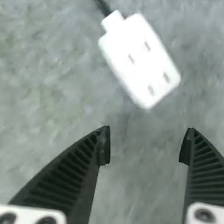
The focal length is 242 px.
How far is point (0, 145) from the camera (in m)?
0.14
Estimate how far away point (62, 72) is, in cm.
14.5
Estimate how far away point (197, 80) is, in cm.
18.0
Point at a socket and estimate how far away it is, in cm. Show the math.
Position in the image: (139, 65)
Edges: (99, 46), (143, 15)
Span in the image = √((143 − 99)² + (46 − 15)²) = 54 px
Physical span ≈ 3.3 cm
Depth = focal length × physical span ÷ span in the image = 242 × 3.3 ÷ 54 = 14.8 cm
